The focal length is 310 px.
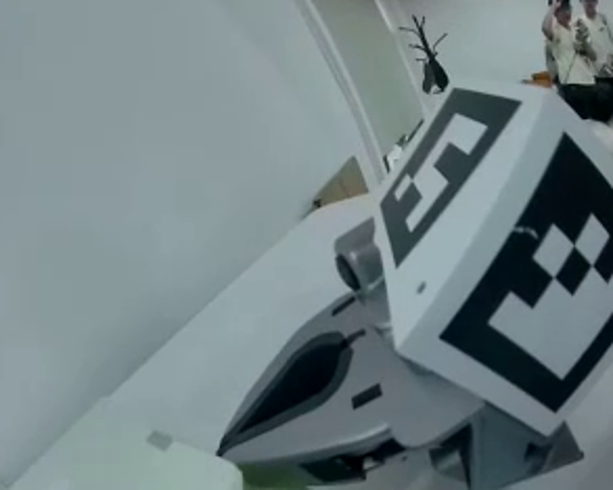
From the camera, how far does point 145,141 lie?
0.624 m

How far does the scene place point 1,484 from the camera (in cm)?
23.8

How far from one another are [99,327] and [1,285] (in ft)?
0.594

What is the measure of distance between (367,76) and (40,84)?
8.504 ft

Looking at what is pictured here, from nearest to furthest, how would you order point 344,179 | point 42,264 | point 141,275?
1. point 42,264
2. point 141,275
3. point 344,179

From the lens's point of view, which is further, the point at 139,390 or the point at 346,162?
the point at 346,162

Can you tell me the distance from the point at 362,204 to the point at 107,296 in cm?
53.9

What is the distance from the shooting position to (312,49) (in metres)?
1.425

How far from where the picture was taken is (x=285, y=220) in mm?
965

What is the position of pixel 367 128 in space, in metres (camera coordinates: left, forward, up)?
(-0.319, 1.699, 0.602)

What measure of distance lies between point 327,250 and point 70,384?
497mm

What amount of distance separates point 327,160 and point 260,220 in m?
0.522

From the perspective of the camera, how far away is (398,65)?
3.831m

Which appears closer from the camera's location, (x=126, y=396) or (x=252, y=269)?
(x=126, y=396)

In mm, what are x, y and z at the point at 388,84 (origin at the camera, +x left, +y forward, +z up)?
(-811, 3118, 1556)

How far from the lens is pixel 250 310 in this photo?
1.489 feet

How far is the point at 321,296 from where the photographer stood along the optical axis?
41.9 cm

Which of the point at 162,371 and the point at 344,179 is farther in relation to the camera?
the point at 344,179

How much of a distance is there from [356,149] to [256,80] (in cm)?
67.1

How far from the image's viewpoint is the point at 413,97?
13.481ft

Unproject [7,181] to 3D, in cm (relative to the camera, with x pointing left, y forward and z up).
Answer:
(46.6, 38.3, 14.0)

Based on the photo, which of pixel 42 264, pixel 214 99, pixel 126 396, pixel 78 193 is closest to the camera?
pixel 126 396

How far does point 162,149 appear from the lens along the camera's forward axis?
2.148 feet
